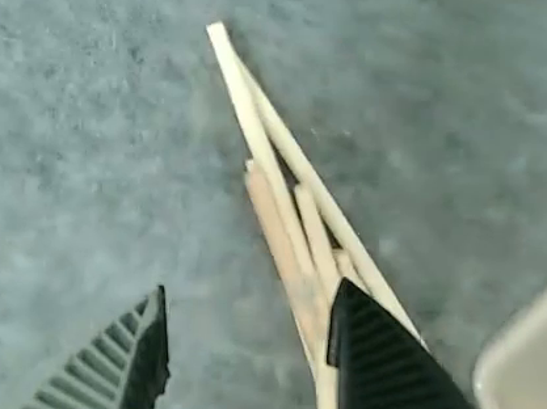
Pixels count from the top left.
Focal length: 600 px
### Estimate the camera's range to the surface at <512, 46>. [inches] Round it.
Close to 7 in.

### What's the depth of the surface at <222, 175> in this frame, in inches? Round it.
Approximately 7 in.

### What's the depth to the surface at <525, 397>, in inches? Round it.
8 in.

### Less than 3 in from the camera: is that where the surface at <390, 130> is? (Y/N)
N

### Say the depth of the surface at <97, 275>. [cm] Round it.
Estimated at 17 cm.

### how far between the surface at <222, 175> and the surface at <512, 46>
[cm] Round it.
Roughly 9 cm in a straight line.

